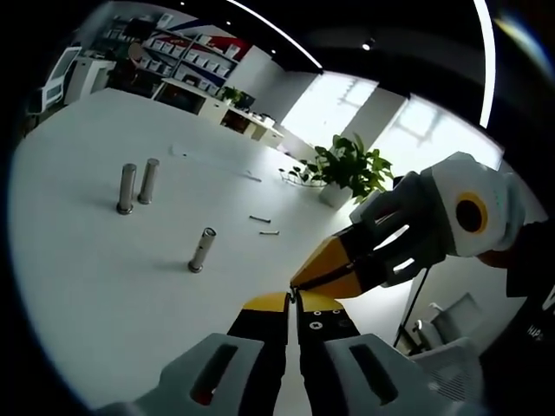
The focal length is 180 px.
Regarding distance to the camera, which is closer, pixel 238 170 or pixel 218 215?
pixel 218 215

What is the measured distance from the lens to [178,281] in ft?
0.534

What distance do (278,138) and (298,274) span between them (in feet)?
11.290

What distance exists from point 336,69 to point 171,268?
4.634m

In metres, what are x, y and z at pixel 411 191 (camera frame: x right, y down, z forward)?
(0.092, -0.015, 0.116)

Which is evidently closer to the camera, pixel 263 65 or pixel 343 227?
pixel 343 227

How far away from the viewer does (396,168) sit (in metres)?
2.187

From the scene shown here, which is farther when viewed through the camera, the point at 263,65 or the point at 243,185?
the point at 263,65

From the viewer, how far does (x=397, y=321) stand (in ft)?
1.145

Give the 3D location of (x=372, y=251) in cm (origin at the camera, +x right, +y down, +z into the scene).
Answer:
(5.9, 2.9, 11.9)

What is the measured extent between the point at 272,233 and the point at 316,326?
0.980ft

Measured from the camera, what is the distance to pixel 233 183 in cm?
43.8

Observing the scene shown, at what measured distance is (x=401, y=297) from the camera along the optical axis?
0.488m

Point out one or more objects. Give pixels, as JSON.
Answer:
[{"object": "cotter pin", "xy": [292, 297]}]

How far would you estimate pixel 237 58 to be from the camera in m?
3.647

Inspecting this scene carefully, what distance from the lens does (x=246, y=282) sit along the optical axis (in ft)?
0.738

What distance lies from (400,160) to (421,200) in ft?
8.523

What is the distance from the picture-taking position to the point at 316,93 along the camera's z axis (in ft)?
11.826
